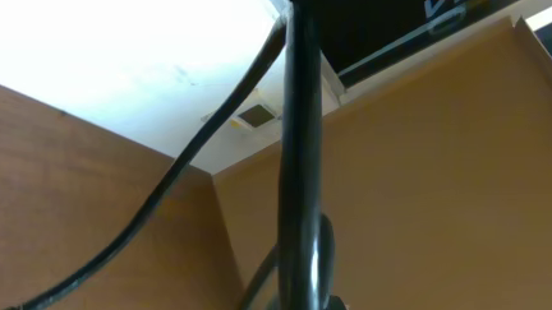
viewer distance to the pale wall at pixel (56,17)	55.4 cm.
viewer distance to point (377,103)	95.1 cm.
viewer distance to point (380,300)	81.8 cm.
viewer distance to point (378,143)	92.0 cm.
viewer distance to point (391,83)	95.0 cm.
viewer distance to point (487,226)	75.7 cm.
